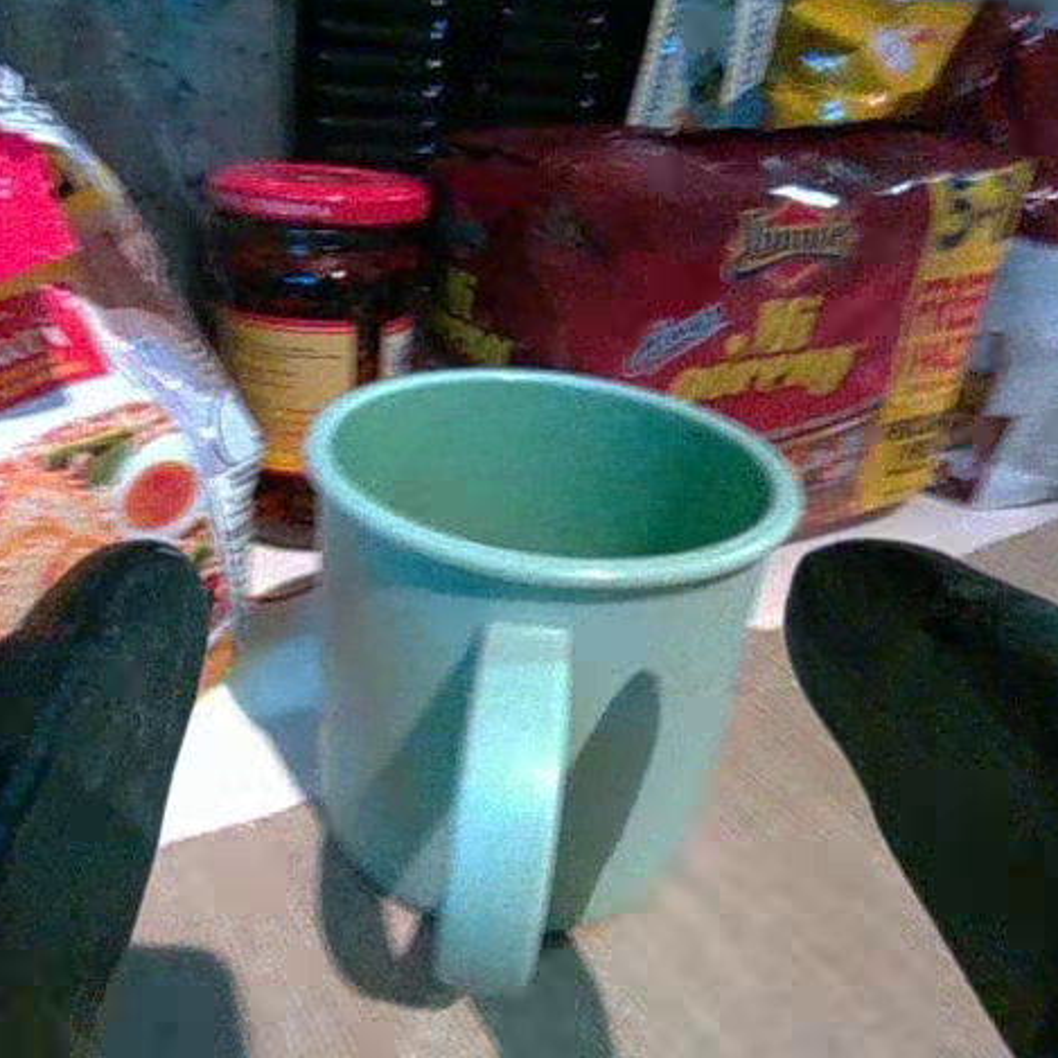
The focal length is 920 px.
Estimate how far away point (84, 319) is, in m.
0.18
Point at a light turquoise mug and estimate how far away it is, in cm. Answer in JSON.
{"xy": [603, 623], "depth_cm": 13.1}
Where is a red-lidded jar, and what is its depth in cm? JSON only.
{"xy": [319, 244], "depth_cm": 24.3}
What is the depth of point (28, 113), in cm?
16.6
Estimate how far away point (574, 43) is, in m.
0.41
